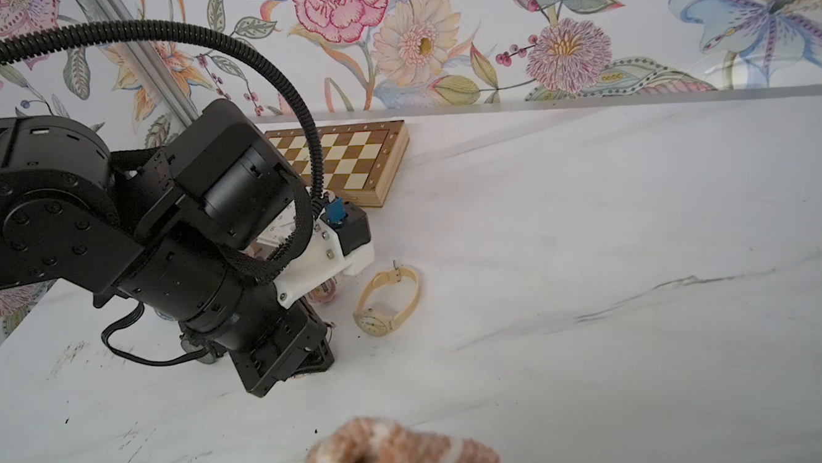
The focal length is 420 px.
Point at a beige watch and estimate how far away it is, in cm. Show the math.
Pixel: (379, 324)
Endpoints: (366, 333), (410, 267)
Span in the image = √((410 - 366)² + (333 - 267)²) = 79 px
Physical span ≈ 7.8 cm
Depth = focal length × physical span / span in the image = 420 × 7.8 / 79 = 41.5 cm
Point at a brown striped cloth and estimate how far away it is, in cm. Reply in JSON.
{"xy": [367, 453], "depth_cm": 8.0}
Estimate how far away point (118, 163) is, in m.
0.243
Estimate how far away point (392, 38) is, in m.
0.585
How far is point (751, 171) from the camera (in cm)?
36.0
